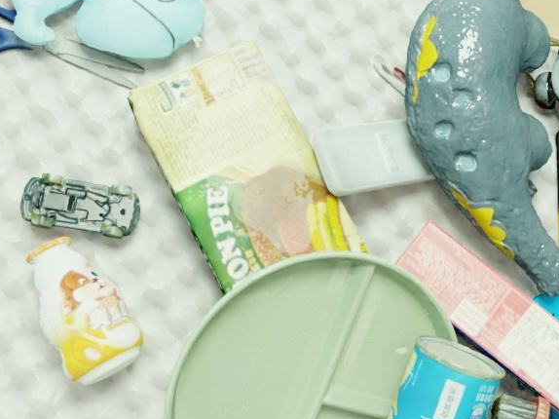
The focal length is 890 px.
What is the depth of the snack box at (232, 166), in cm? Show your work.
Edge pixels: (189, 66), (289, 258)
True span ≈ 17.4 cm
Span in the image = √((289 − 189)² + (258 − 66)²) = 216 px
Distance from the camera = focal length × true span / span in the image = 890 × 17.4 / 216 = 71.7 cm
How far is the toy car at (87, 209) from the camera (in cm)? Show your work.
Edge pixels: (21, 197), (140, 216)
True span ≈ 9.5 cm
Span in the image = √((140 − 21)² + (216 − 197)²) = 121 px
Distance from the camera = focal length × true span / span in the image = 890 × 9.5 / 121 = 69.9 cm
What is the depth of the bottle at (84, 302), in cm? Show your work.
Edge pixels: (41, 244), (115, 374)
True span ≈ 11.3 cm
Span in the image = √((115 − 41)² + (374 − 244)²) = 150 px
Distance from the camera = focal length × true span / span in the image = 890 × 11.3 / 150 = 67.0 cm
